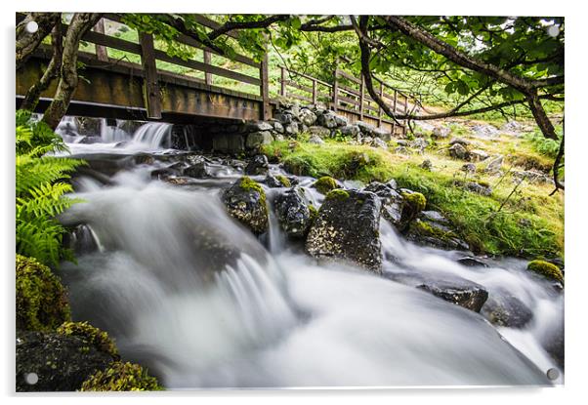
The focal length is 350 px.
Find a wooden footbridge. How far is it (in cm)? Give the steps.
Position in the image: (197, 82)
Edge pixels: (19, 70), (414, 102)
Size in the image = sqrt((414 - 19)^2 + (102 - 70)^2) = 396 px
Real size: about 467.9 cm
Depth = focal length * real size / size in the image = 350 * 467.9 / 396 = 413.5 cm
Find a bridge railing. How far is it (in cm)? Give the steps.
Position in the image: (176, 64)
Edge pixels: (63, 31), (268, 86)
Size in the image = sqrt((268 - 63)^2 + (86 - 31)^2) = 212 px
Real size: about 245.8 cm
Depth = focal length * real size / size in the image = 350 * 245.8 / 212 = 405.8 cm
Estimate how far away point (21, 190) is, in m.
2.719
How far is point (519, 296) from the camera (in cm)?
336.1
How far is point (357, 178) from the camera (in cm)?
379.9
